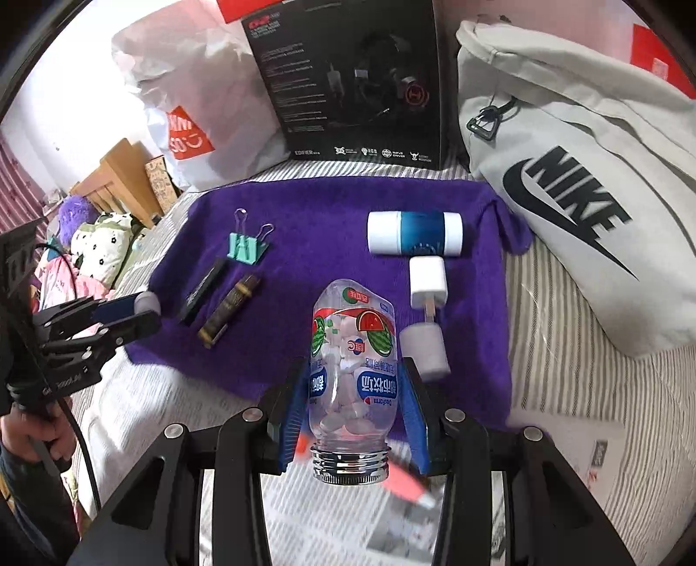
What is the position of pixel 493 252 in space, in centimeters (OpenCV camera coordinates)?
(10.3, -3.2, 17.7)

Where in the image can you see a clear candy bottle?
[349, 348]

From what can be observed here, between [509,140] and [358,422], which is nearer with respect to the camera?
[358,422]

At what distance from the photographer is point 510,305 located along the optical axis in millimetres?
189

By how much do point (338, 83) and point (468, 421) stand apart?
31.5 centimetres

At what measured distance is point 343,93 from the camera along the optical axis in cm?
23.5

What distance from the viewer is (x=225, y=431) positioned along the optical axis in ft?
0.220

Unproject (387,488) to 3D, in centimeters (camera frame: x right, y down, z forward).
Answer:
(2.1, 11.8, 13.4)

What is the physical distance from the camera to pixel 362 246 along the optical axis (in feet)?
0.778

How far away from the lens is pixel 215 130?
25.2 centimetres

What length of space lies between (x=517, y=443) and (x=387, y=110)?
0.998 ft

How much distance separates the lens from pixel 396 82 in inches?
8.03

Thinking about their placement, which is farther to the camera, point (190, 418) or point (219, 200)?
point (219, 200)

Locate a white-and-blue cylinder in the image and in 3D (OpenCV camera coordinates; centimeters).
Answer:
[414,232], at (4.6, -4.9, 19.7)

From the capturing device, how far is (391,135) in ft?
0.877

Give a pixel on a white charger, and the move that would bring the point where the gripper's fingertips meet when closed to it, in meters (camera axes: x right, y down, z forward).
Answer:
(429, 281), offset (0.050, -0.046, 0.048)

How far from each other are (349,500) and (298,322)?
140 millimetres

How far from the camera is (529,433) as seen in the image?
0.063 metres

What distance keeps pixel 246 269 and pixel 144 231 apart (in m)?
0.973

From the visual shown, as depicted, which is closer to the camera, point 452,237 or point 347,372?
point 347,372
